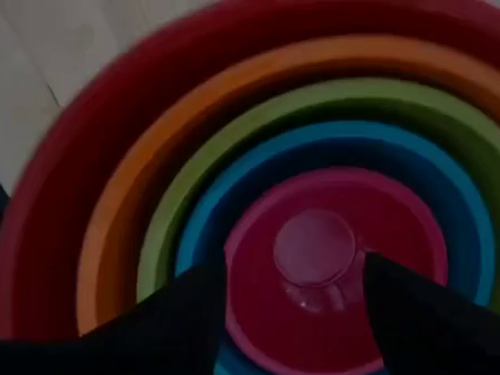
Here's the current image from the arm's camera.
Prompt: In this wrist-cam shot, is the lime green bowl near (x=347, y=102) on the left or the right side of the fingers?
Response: right

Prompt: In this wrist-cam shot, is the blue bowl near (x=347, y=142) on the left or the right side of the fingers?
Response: right

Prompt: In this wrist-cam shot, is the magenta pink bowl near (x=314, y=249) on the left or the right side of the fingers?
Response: right

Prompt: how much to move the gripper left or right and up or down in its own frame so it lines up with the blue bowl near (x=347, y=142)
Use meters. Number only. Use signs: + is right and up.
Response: [0.027, 0.025]

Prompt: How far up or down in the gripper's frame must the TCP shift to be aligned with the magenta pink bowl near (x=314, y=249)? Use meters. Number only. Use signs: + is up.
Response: -0.037

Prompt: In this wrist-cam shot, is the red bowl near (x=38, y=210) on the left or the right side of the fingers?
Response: left

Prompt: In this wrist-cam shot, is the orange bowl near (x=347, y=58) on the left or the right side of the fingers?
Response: right

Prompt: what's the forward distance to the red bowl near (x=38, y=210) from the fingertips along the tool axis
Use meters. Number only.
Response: 0.023

